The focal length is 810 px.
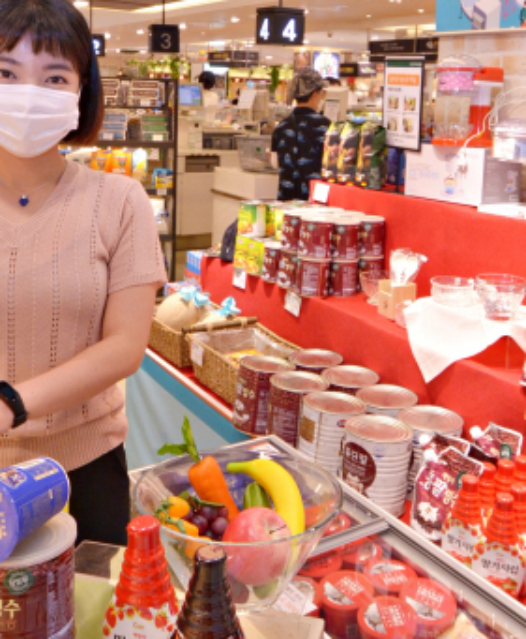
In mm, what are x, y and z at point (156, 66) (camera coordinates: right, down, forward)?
(-1317, -3171, 10002)

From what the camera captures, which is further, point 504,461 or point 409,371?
point 409,371

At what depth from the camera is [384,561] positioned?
1709mm

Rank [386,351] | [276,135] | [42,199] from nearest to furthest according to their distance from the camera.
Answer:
[42,199] < [386,351] < [276,135]

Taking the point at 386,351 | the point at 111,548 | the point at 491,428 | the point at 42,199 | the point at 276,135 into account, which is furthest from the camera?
the point at 276,135

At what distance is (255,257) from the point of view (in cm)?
350

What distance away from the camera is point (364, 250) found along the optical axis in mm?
3094

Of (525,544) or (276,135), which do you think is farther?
(276,135)

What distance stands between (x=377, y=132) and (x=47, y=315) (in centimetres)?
196

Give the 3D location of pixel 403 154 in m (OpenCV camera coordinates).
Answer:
(0.56, -0.66, 3.13)

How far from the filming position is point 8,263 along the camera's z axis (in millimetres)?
1642

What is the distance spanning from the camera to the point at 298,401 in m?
2.64

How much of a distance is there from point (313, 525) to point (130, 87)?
22.3 ft

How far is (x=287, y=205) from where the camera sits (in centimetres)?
354

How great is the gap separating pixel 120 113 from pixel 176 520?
6.43m

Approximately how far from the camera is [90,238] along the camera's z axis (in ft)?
5.51

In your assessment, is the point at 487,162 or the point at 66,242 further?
the point at 487,162

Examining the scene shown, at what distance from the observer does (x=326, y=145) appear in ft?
11.6

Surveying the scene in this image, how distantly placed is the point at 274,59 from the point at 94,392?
2320cm

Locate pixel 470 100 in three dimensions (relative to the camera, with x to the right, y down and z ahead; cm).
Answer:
(81, -85, 302)

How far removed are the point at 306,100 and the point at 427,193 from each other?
10.8 feet

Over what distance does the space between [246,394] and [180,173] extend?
7067 mm

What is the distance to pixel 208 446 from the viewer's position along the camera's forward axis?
3272 millimetres
